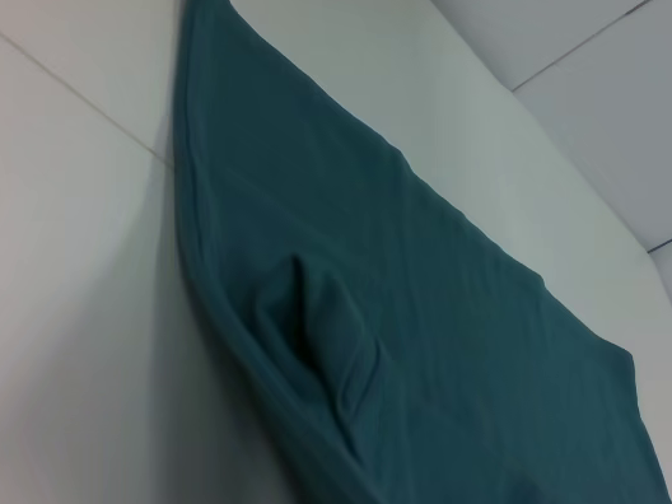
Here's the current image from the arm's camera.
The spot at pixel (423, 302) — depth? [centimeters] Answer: 45.7 cm.
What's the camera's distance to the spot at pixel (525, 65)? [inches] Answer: 36.8 in.
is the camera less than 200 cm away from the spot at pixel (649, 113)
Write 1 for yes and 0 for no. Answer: 1
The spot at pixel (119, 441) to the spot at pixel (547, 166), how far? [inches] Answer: 30.3 in.
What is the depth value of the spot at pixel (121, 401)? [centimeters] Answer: 24.3 cm.
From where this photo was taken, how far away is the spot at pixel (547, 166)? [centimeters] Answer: 92.1 cm.
